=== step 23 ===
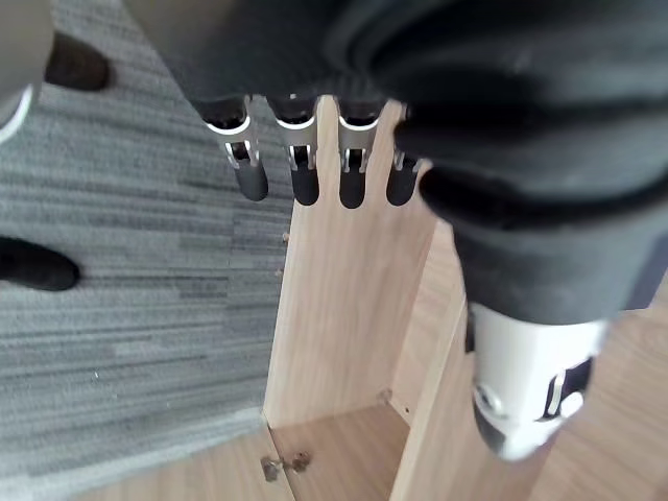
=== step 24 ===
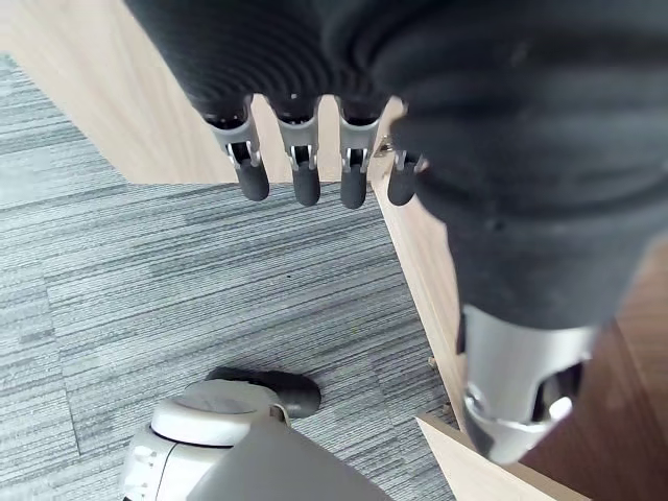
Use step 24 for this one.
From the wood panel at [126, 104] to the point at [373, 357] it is 50.7 cm.
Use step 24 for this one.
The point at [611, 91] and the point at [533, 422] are 5.7 cm apart.
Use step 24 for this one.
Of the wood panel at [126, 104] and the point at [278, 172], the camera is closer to the wood panel at [126, 104].
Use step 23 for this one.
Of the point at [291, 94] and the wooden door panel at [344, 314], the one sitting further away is the wooden door panel at [344, 314].
